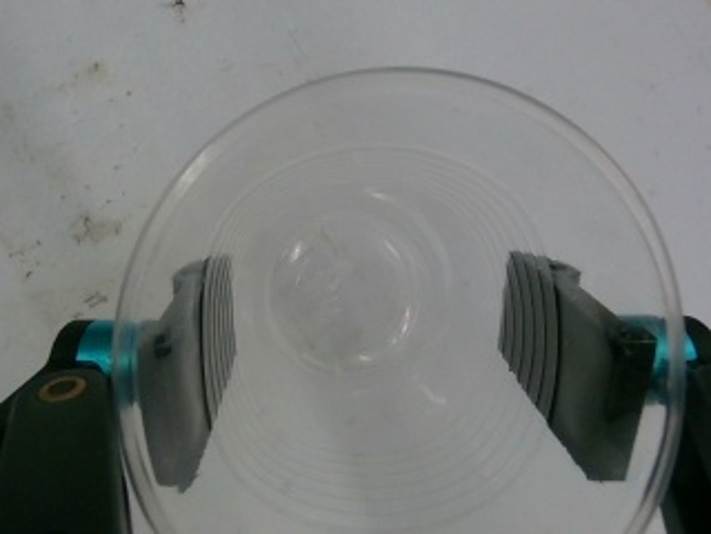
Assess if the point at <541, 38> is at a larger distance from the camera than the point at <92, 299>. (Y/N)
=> Y
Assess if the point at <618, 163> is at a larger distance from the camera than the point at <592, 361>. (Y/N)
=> Y
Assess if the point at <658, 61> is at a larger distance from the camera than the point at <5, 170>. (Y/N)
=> Y
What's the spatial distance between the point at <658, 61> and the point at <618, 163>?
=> about 2.5 in
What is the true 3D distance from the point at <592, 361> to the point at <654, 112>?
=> about 9.4 in
